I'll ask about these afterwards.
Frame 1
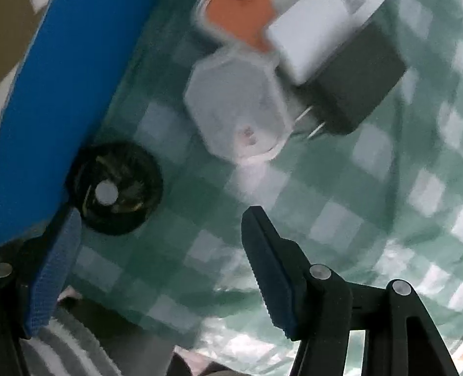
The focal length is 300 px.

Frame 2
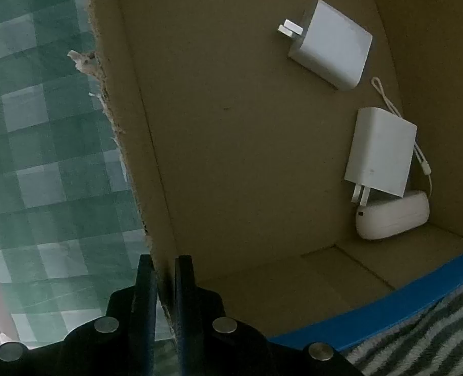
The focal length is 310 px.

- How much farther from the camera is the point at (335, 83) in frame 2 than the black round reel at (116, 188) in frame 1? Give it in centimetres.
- 4 centimetres
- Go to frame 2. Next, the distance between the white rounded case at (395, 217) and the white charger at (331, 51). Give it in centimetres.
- around 13 centimetres
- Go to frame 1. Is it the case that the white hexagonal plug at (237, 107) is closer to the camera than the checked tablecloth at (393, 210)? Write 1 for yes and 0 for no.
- 1
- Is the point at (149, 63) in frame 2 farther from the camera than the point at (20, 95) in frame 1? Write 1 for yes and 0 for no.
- 1
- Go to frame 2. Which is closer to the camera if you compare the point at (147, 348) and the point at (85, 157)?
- the point at (147, 348)
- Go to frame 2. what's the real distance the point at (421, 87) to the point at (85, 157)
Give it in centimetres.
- around 27 centimetres
